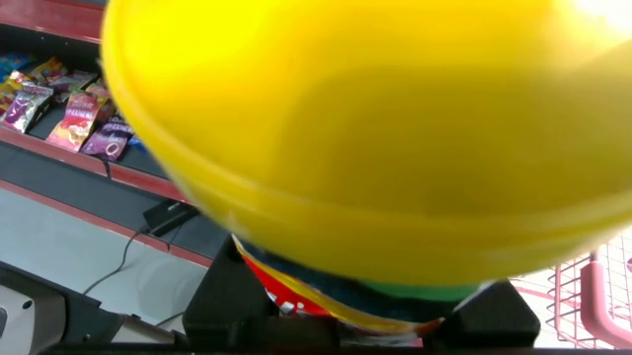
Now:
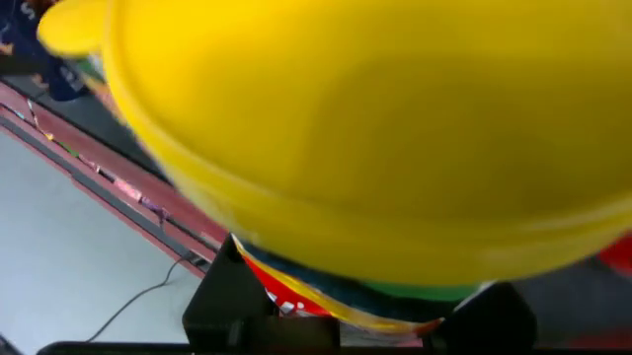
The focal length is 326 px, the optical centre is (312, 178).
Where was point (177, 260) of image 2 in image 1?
[131, 236]
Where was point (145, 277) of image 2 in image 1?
[99, 262]
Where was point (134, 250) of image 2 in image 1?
[82, 238]
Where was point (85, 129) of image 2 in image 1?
out of view
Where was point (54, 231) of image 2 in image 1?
out of view
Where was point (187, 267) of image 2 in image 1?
[146, 242]
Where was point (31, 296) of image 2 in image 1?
out of view
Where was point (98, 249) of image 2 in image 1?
[37, 246]
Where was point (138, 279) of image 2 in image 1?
[91, 266]
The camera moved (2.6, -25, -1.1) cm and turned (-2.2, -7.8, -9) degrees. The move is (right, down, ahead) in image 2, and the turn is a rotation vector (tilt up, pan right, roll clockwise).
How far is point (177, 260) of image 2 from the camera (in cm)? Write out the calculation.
In image 1: (131, 236)
Lens distortion: small
Without the rotation = (131, 236) rotated by (2.2, 7.8, 9) degrees = (181, 196)
Parallax in y = 196 − 260 = -64 px
Pixels from centre = 196 − 178 = 18 px
Depth = (focal length × move down − pixels from centre × move ahead) ÷ parallax = (326 × (-25) − 18 × (-1.1)) ÷ (-64) = (-8150 − (-19.8)) ÷ (-64) = -8130.2 ÷ (-64) = 127.0 cm
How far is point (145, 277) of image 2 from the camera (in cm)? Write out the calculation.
In image 1: (99, 262)
Lens distortion: small
Without the rotation = (99, 262) rotated by (2.2, 7.8, 9) degrees = (150, 215)
Parallax in y = 215 − 277 = -62 px
Pixels from centre = 215 − 178 = 37 px
Depth = (focal length × move down − pixels from centre × move ahead) ÷ parallax = (326 × (-25) − 37 × (-1.1)) ÷ (-62) = (-8150 − (-40.7)) ÷ (-62) = -8109.3 ÷ (-62) = 130.8 cm
